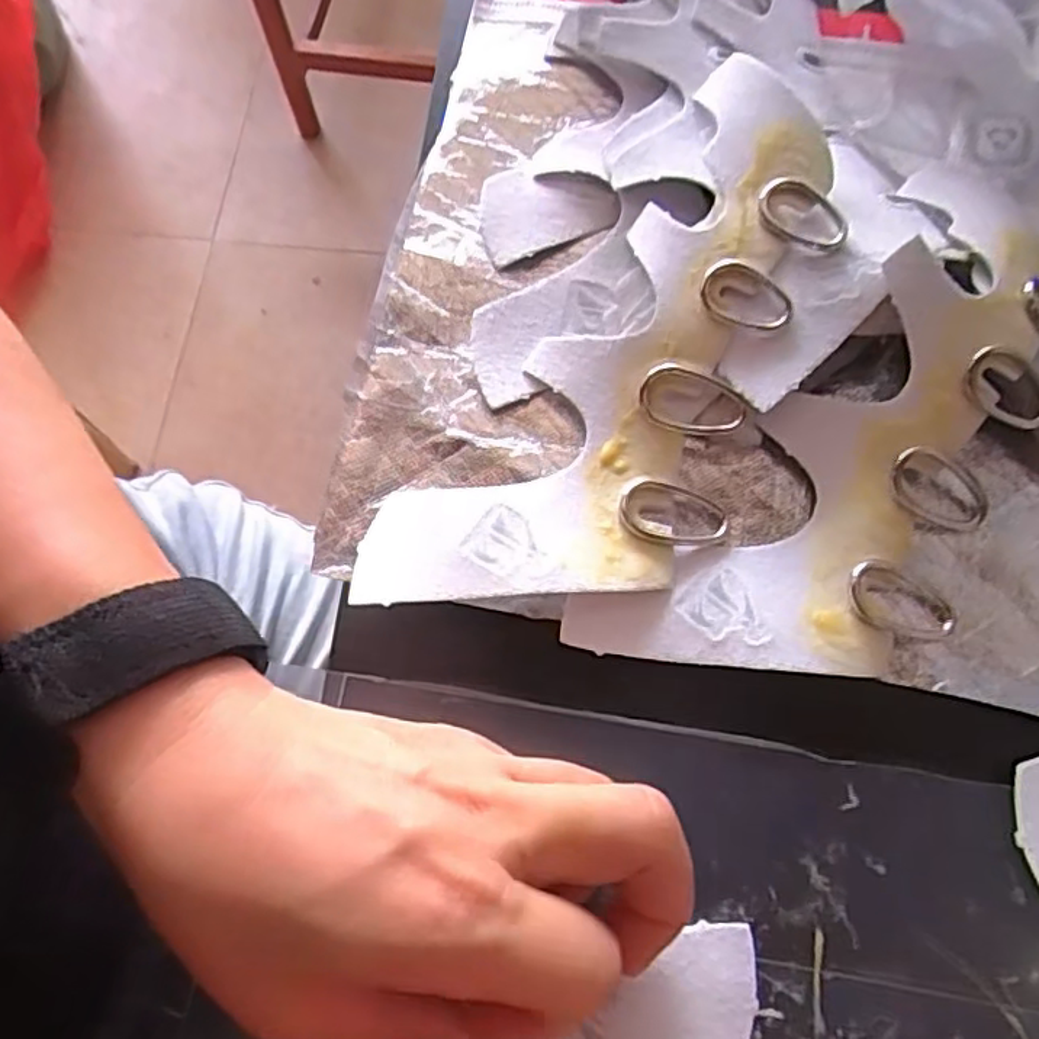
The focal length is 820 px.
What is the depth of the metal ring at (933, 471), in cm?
25.0
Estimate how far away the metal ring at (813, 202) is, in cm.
25.8
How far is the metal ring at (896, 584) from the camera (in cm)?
23.9
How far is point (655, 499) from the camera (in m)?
0.25
